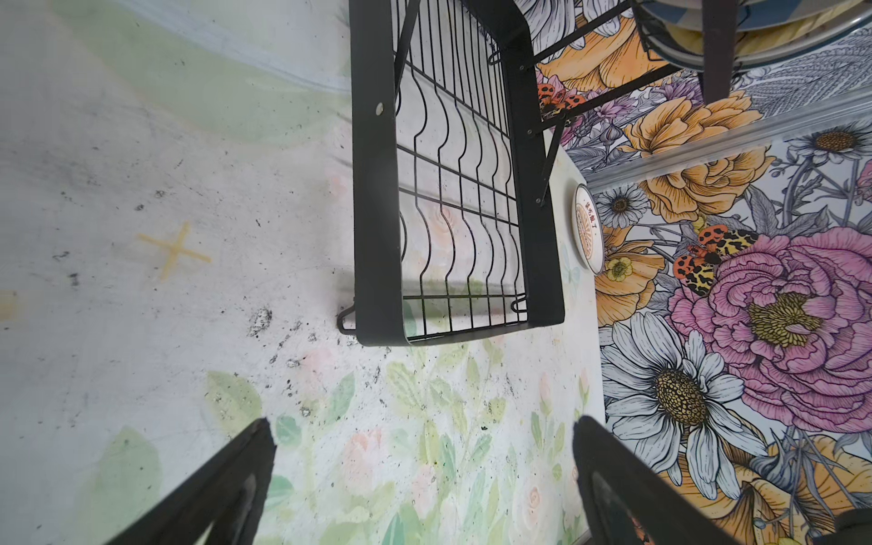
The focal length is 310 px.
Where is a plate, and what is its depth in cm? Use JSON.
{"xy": [588, 230], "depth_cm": 74.2}
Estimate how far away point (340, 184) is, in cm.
25.2
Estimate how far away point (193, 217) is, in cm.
17.7
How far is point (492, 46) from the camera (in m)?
0.461
